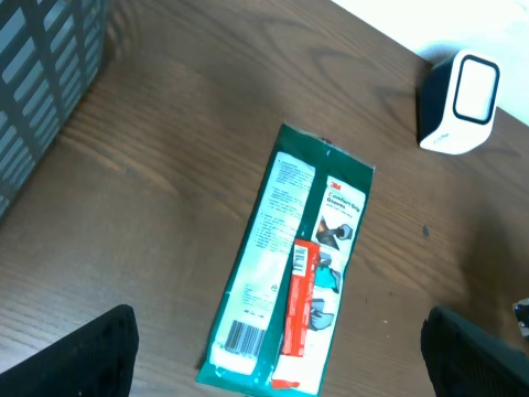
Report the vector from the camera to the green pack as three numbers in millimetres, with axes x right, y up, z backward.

[47, 20, -435]

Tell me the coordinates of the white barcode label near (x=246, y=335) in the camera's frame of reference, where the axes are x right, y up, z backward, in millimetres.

[-32, -140, -367]

